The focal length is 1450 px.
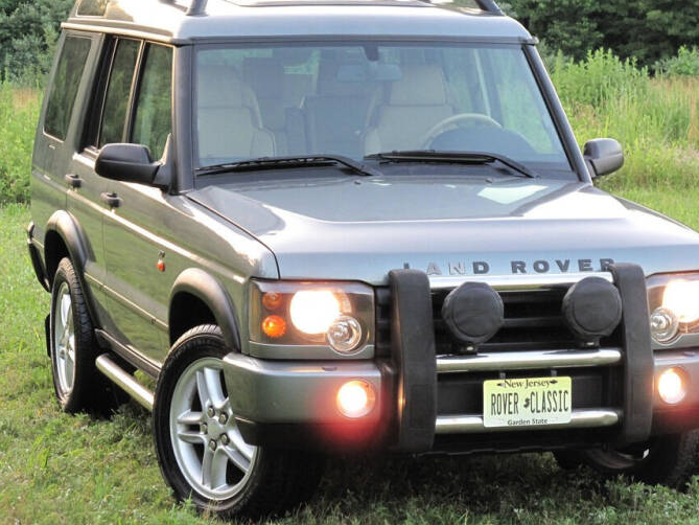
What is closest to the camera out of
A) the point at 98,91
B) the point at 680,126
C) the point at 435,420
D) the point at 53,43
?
the point at 435,420

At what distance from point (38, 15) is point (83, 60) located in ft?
144

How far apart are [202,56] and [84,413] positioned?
7.10 feet

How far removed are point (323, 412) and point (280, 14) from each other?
6.93 feet

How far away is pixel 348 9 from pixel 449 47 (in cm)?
48

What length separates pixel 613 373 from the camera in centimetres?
514

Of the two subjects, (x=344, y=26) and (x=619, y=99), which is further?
(x=619, y=99)

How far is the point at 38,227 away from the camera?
835 centimetres

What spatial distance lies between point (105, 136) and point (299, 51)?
56.3 inches

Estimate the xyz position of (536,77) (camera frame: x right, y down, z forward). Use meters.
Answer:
(0.85, -0.84, 6.61)

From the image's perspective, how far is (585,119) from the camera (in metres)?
19.4

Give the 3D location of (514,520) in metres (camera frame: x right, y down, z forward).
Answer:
(0.63, 0.99, 5.56)

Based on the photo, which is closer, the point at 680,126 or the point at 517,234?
the point at 517,234

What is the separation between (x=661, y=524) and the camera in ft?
17.9

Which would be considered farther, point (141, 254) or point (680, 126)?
point (680, 126)

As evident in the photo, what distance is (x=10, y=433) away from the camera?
7053mm

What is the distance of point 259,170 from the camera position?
601 centimetres

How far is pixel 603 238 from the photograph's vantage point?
523cm

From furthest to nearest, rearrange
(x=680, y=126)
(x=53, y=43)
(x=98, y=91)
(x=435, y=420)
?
(x=53, y=43) → (x=680, y=126) → (x=98, y=91) → (x=435, y=420)

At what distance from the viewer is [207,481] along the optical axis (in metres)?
5.58

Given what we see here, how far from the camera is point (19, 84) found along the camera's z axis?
77.5 feet

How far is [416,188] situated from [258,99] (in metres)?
0.82

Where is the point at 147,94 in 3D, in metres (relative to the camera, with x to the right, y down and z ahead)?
(-0.91, -0.76, 6.58)
